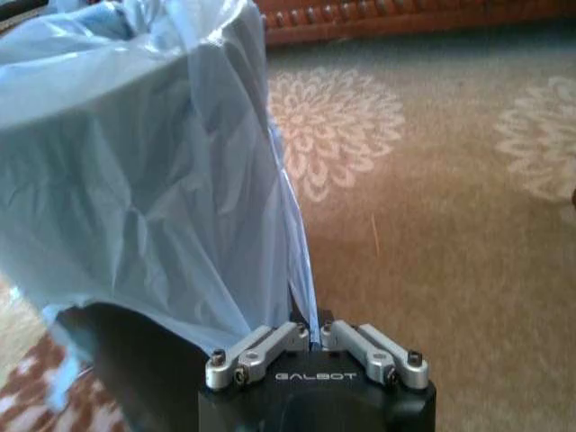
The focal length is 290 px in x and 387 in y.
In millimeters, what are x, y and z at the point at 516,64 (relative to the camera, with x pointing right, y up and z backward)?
(491, 257, -633)

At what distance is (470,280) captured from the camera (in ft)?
1.138

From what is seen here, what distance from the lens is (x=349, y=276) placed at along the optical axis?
38.0 centimetres

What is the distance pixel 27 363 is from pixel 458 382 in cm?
51.3

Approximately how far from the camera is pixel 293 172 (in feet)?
1.768

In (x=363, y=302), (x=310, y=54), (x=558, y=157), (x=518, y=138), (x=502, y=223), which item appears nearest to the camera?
(x=363, y=302)

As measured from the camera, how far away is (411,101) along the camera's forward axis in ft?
2.021

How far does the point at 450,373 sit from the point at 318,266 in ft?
0.584

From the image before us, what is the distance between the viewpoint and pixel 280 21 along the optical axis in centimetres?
70.0

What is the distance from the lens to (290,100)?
0.716m

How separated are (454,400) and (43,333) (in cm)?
51.2

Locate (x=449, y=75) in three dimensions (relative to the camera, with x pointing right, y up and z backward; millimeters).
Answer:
(357, 247, -655)

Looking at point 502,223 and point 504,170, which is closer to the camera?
point 502,223

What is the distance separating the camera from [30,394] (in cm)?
34.7

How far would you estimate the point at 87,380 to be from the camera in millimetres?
347

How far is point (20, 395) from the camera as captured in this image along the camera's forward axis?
34.9cm

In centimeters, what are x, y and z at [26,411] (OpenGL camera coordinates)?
(-30.3, -16.4, -33.5)

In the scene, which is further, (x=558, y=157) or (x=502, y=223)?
(x=558, y=157)

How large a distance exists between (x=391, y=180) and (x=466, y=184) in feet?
0.362

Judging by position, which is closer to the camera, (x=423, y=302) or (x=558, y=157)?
(x=423, y=302)

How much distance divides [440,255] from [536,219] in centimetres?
13.6

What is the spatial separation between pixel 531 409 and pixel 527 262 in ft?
0.468

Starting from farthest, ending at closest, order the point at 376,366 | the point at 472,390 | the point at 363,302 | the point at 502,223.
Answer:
the point at 502,223 > the point at 363,302 > the point at 472,390 > the point at 376,366
